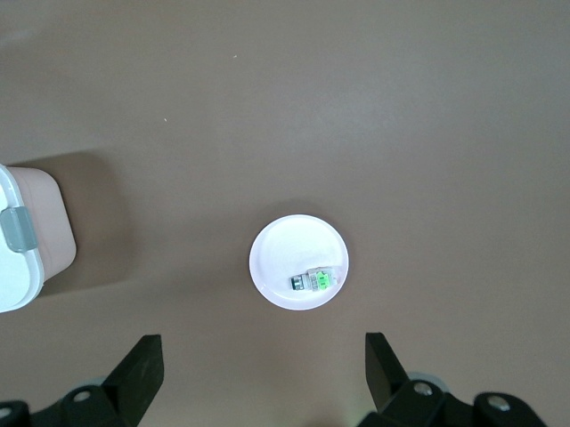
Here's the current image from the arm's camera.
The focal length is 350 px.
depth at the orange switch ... not visible
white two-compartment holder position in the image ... not in frame
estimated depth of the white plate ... 65 centimetres
